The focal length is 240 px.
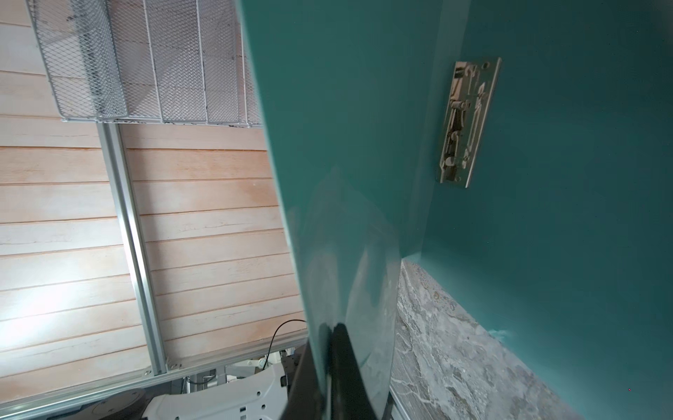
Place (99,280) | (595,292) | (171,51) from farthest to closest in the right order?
(99,280)
(171,51)
(595,292)

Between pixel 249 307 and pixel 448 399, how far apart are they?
22.67 inches

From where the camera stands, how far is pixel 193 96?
0.471m

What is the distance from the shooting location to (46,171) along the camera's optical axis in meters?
0.455

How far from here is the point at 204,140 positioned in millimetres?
532

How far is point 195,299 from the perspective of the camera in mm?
640

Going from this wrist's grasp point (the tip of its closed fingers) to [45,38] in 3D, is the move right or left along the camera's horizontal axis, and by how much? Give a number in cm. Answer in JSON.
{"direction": "left", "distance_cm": 35.9}

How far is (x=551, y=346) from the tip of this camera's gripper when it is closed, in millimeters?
185

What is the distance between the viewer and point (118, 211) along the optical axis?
0.484 metres

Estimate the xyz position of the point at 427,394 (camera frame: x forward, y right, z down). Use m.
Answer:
(0.286, 0.131, 0.215)

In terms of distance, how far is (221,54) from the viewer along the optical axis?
470 millimetres

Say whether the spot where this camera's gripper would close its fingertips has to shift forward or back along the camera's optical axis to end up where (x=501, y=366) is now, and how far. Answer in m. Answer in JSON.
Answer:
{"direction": "forward", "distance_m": 0.107}

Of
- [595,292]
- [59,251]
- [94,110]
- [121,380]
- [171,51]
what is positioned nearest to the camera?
[595,292]

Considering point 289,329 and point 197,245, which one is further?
point 289,329

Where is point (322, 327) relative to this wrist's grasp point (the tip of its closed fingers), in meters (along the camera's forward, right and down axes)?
(-0.019, 0.002, -0.014)

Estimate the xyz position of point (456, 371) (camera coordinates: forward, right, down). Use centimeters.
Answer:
(24.4, 14.2, 16.1)

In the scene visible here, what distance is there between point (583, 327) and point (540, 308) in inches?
0.86

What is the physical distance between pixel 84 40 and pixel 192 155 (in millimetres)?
230

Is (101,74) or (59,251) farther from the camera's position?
(59,251)

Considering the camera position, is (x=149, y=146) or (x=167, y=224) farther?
(x=167, y=224)

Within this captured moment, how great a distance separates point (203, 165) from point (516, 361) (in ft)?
1.954

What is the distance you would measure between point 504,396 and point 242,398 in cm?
32.7

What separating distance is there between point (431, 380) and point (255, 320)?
0.573m

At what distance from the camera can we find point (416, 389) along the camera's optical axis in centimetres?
30.4

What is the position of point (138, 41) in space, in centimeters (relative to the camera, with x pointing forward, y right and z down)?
(42.6, -32.9, -28.0)

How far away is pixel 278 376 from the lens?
1.205 feet

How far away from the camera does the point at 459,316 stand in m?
0.237
